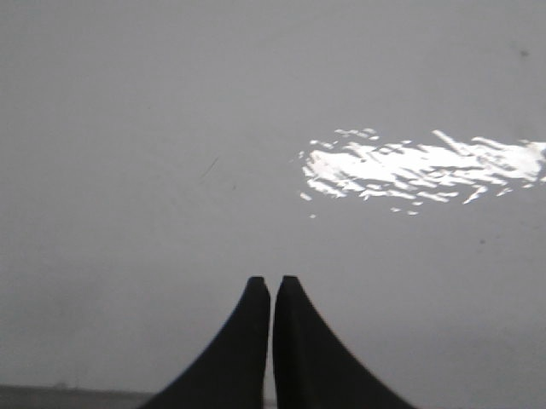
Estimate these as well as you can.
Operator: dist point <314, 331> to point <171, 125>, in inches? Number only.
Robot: 8.2
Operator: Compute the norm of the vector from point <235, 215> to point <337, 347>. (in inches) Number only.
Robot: 6.6
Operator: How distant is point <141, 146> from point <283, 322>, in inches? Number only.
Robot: 7.8
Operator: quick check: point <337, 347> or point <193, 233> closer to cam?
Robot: point <337, 347>
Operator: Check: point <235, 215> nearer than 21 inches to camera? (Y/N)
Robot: Y
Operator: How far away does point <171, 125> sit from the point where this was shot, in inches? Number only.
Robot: 10.5
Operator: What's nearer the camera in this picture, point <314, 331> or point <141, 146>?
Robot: point <314, 331>
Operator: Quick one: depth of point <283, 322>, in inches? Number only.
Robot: 3.6
